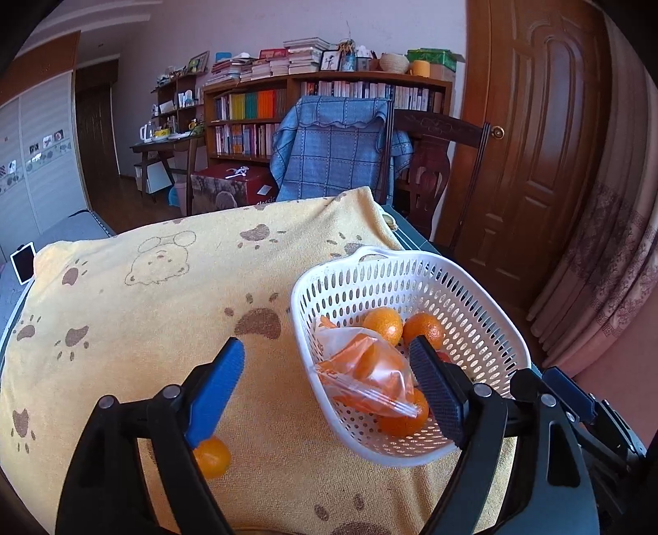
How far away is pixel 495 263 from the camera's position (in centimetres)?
122.8

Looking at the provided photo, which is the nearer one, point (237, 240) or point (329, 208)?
point (237, 240)

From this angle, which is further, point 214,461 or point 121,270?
point 121,270

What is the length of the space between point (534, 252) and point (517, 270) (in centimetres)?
15.6

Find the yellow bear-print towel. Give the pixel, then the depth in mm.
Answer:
(136, 329), 207 mm

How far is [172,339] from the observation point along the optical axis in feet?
0.682

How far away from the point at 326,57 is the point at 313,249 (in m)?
1.219

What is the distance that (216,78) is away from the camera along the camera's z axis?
48.66 inches

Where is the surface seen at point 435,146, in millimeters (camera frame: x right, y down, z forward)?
(415, -476, 818)

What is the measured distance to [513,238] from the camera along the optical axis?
3.620 feet

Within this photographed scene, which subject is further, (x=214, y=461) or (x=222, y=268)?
(x=222, y=268)

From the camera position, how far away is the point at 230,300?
25.5 centimetres

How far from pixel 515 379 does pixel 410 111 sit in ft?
3.216

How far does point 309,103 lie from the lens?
95.7 cm

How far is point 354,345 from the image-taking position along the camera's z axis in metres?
0.150

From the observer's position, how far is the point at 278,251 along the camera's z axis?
0.324 m

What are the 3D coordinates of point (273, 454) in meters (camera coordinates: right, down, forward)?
(-0.039, 0.134, 0.147)

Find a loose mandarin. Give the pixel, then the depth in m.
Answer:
(212, 457), 0.117 m

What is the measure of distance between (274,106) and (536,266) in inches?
71.00

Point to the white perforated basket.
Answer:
[304,325]
